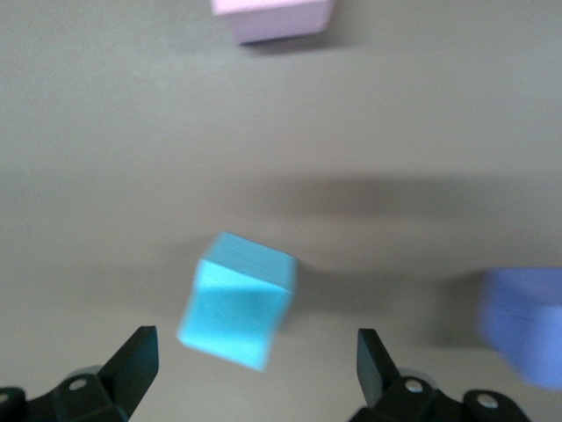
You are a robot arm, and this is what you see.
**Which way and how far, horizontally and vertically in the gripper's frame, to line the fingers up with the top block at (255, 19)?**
Left by 0.5 cm / up by 16.6 cm

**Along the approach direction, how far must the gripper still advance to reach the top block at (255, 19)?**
About 5.1 cm

